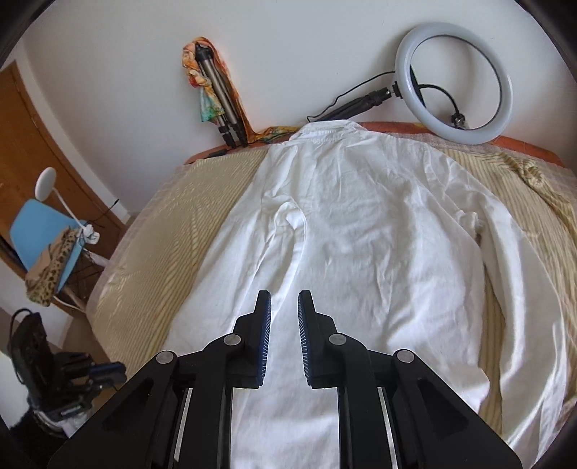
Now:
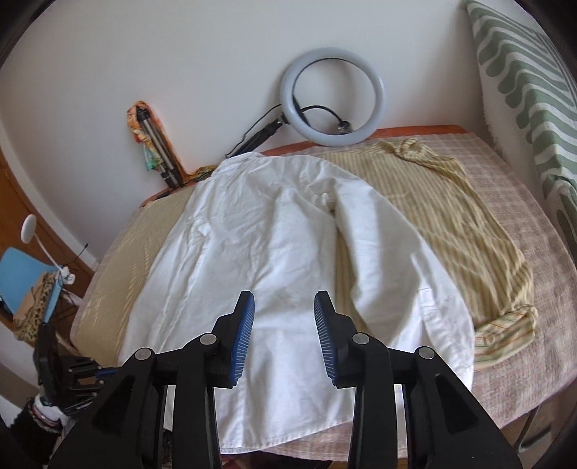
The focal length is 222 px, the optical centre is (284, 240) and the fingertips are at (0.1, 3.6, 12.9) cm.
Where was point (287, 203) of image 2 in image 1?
[421, 209]
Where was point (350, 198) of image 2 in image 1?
[504, 231]
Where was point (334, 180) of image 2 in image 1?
[482, 197]
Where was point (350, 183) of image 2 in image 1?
[498, 206]
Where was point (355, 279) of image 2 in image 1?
[509, 347]
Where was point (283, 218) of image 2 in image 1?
[422, 232]
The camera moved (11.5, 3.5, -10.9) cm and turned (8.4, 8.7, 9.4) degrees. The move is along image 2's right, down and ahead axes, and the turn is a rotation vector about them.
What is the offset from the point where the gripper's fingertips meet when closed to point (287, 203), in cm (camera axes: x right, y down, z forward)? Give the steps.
Same point in image 1: (421, 209)
Lens distortion: too large to triangulate
Depth by eye ≈ 35.4 cm
Right of the camera = (x − centre x) × depth / focal length = (287 − 284) × 35.4 / 222 = 0.5 cm
Down from the camera = (y − centre y) × depth / focal length = (203 − 240) × 35.4 / 222 = -5.9 cm
Offset = (right, down, depth) − fingertips = (0.5, -5.9, 35.4) − (0.1, 3.6, 12.9) = (0.4, -9.5, 22.5) cm
Would the fingertips close on that exact spot? no
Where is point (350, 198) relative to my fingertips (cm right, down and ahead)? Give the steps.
Same point in image 1: (504, 231)
Lens distortion: too large to triangulate
Depth by eye ≈ 29.1 cm
Right of the camera ≈ 9.1 cm
Down from the camera ≈ -5.7 cm
Offset = (right, down, depth) − fingertips = (9.1, -5.7, 29.1) − (0.1, 3.6, 12.9) = (9.0, -9.3, 16.2) cm
Would the fingertips close on that exact spot? no
